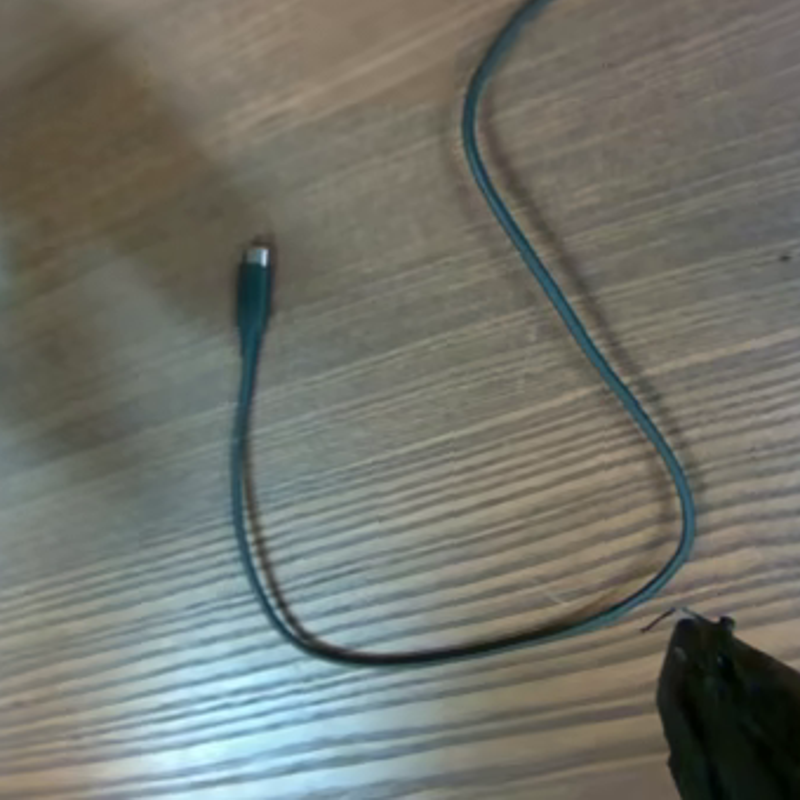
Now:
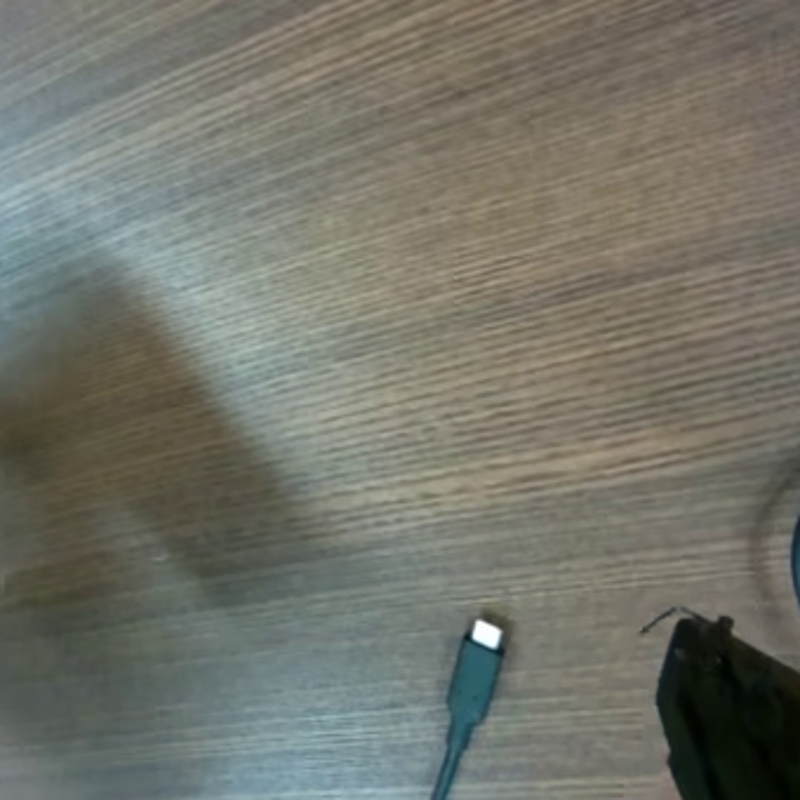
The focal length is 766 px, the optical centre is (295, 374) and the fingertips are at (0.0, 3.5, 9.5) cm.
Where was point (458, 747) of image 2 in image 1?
[251, 362]
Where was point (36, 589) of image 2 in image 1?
out of view
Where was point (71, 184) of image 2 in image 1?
out of view
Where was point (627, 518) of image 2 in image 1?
[348, 137]
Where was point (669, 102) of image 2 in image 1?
out of view
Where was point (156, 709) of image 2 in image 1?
[13, 394]
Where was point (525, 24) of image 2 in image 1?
out of view
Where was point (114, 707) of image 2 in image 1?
out of view
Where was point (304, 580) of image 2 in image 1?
[108, 250]
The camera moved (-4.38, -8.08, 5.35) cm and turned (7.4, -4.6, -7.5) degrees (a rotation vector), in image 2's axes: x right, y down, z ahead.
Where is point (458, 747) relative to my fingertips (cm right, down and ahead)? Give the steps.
In image 1: (251, 362)
Lens distortion: small
Without the rotation = (251, 362) rotated by (-7.4, 4.6, 7.5) degrees = (308, 459)
Shift in y = 459 - 747 = -288 px
Pixels from centre = 459 - 374 = 85 px
Depth = (focal length * move down - pixels from centre * move ahead) / shift = (766 * (-8.08) - 85 * 5.35) / (-288) = (-6189.28 - 454.75) / (-288) = -6644.03 / (-288) = 23.1 cm
Right of the camera: about 4.9 cm
Down from the camera: about 11.4 cm
Offset = (right, down, depth) - fingertips = (4.9, 11.4, 23.1) - (0.0, 3.5, 9.5) = (4.9, 7.9, 13.6) cm
If I closed now, would that point be between the fingertips? no
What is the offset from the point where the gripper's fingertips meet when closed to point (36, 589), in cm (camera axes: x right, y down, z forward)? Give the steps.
In image 1: out of view, so can't triangulate
Estimated depth: about 27.4 cm
Right of the camera = (x - centre x) * depth / focal length = (36 - 295) * 27.4 / 766 = -9.3 cm
Down from the camera = (y - centre y) * depth / focal length = (589 - 374) * 27.4 / 766 = 7.7 cm
Offset = (right, down, depth) - fingertips = (-9.3, 7.7, 27.4) - (0.0, 3.5, 9.5) = (-9.3, 4.2, 17.9) cm
If I closed now, would that point be between the fingertips? no
